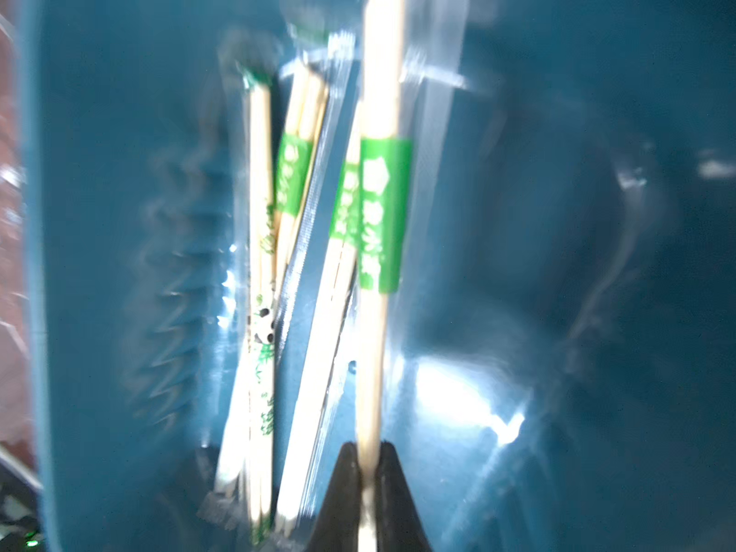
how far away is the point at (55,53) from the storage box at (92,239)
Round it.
Looks like 5 cm.
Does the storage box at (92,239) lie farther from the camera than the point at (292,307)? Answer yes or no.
No.
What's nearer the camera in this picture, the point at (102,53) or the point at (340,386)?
Going with the point at (102,53).
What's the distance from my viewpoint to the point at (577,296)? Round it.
Estimated at 10 cm.
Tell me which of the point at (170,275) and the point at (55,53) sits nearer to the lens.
The closer one is the point at (55,53).
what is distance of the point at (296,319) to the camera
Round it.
14 cm.
